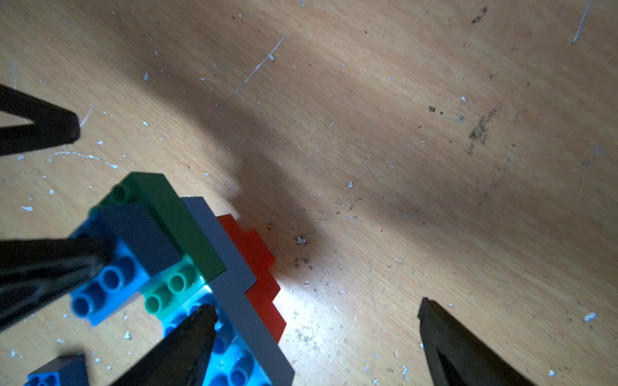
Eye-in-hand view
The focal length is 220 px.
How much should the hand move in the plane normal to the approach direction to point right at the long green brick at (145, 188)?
left by 0.076 metres, up by 0.045 metres
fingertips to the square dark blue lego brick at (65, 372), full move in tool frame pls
left by 0.214 metres, down by 0.125 metres, forward by 0.038 metres
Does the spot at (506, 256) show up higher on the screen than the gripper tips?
yes
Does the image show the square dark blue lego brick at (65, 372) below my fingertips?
yes
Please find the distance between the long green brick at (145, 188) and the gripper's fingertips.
0.092 metres
